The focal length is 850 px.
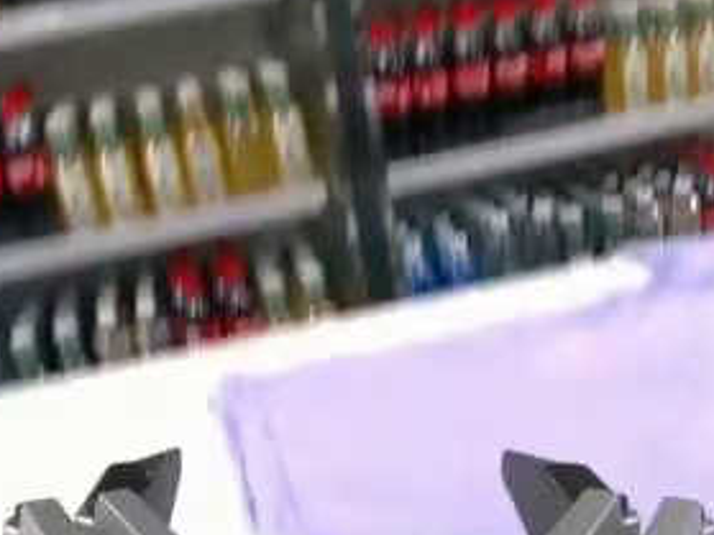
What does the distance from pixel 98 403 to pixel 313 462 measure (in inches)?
4.97

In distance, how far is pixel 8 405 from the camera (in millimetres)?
423

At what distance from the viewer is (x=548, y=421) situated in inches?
14.59

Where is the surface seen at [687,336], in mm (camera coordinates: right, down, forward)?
(158, 33, 419)

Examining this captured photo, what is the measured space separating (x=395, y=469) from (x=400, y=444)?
0.01m

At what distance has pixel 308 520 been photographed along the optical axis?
33.2 cm

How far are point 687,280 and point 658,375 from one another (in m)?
0.09

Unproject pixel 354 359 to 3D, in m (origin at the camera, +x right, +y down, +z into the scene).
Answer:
(-0.002, 0.047, 0.430)

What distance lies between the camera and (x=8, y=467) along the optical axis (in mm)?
378

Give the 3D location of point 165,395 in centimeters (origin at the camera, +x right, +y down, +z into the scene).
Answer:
(-9.8, 6.5, 42.2)

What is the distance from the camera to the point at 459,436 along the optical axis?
14.47 inches

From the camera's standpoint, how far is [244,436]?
15.06 inches

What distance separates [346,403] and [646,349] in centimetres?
14.4

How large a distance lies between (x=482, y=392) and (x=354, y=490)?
3.26 inches

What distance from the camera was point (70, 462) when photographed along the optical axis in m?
0.38

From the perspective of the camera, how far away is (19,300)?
1229mm

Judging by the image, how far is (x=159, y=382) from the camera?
431 mm
